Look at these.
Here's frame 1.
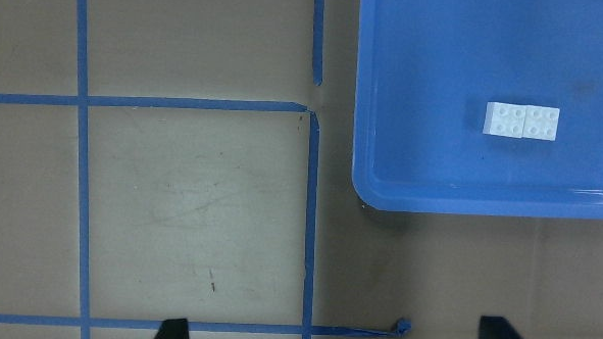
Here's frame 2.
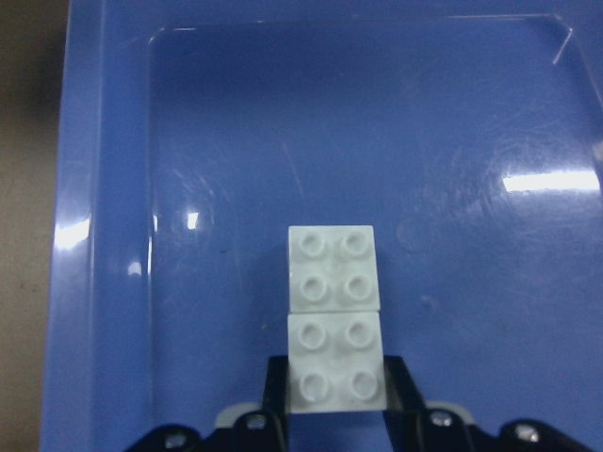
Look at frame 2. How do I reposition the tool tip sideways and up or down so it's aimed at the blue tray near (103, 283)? left 3.1 inches; up 1.6 inches
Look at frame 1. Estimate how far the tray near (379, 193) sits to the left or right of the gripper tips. right 2.6 inches
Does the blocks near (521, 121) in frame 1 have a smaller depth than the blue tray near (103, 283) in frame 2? no
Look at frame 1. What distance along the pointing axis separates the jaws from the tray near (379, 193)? 12.1 inches
